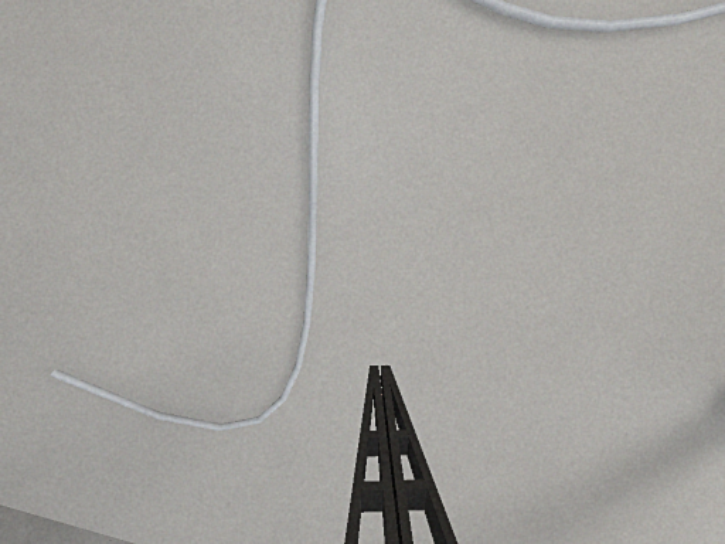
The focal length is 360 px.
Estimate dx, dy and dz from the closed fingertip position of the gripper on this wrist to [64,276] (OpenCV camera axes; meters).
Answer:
(-0.154, -0.034, 0.048)

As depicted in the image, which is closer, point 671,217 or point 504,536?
point 671,217

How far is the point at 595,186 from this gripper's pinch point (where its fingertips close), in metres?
0.14

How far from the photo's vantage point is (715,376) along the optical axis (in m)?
0.25

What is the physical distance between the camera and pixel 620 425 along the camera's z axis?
26.8cm

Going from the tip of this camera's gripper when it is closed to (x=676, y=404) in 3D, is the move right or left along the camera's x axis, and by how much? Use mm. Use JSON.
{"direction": "right", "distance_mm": 220}

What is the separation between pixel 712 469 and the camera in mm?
303

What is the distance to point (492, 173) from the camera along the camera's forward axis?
0.17 meters

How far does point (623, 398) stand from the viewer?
0.26m

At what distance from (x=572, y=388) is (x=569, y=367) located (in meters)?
0.02

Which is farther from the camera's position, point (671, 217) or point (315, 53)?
point (671, 217)

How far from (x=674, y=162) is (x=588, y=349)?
0.12 m

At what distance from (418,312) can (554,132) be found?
111mm

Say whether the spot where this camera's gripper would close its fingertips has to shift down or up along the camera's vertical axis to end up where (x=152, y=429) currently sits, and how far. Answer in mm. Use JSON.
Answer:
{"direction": "down", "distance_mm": 64}

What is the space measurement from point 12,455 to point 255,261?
213mm

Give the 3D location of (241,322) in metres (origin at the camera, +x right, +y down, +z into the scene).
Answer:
(-0.067, 0.028, 0.200)

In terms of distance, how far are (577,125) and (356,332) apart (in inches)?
5.94

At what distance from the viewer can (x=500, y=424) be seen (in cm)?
25.6

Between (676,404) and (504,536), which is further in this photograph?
(504,536)

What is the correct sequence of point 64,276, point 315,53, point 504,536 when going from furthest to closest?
point 504,536, point 64,276, point 315,53

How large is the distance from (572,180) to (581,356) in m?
0.12

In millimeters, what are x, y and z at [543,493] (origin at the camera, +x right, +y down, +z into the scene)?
(148, 182, 299)

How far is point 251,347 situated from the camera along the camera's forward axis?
209mm

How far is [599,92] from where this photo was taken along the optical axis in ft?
0.53

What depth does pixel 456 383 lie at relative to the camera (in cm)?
23.5

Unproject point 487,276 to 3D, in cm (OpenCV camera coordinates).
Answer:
(6.9, 0.3, 20.0)

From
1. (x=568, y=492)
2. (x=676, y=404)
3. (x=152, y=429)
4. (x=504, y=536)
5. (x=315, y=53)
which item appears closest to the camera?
(x=315, y=53)
